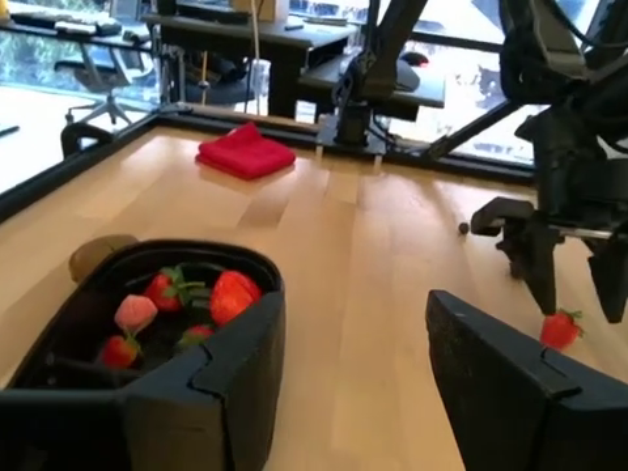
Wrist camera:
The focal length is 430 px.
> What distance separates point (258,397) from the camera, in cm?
8 cm from the camera.
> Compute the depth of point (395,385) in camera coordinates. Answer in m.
Somewhere near 0.34 m.
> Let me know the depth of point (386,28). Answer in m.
0.65 m or so.
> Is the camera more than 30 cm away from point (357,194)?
Yes
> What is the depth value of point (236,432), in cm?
The camera is 7 cm from point (236,432).
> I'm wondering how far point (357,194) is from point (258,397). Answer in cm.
Straight line: 57 cm.
